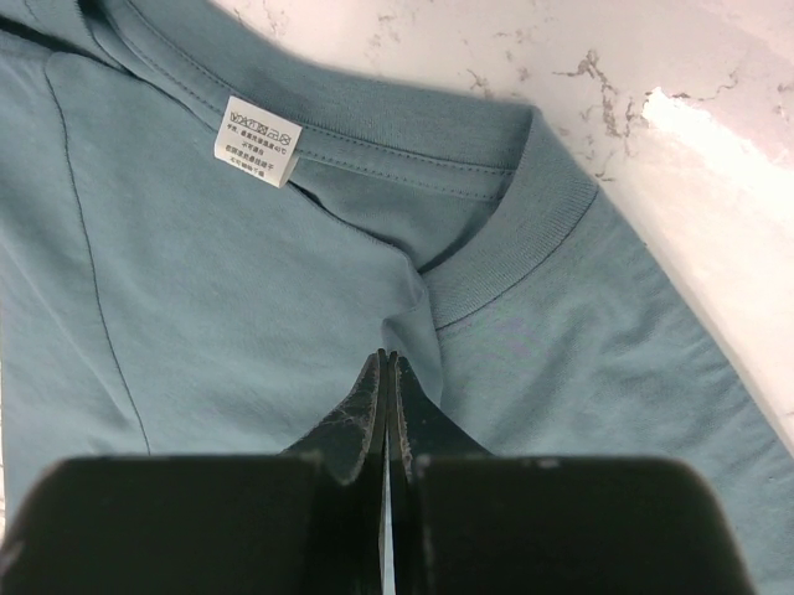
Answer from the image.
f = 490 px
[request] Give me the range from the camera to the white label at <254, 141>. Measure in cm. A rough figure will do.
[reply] ~15 centimeters.
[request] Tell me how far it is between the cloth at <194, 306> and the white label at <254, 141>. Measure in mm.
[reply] ~92 millimeters.
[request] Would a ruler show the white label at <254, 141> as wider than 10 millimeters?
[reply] Yes.
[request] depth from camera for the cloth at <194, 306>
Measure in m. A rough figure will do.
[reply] ~0.21 meters.
